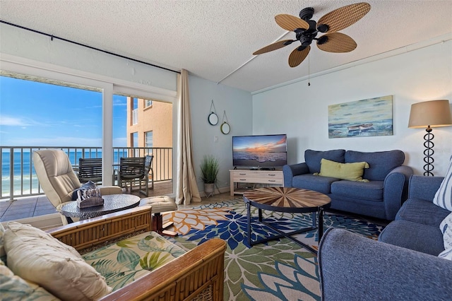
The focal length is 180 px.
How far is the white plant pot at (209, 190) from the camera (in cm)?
378.3
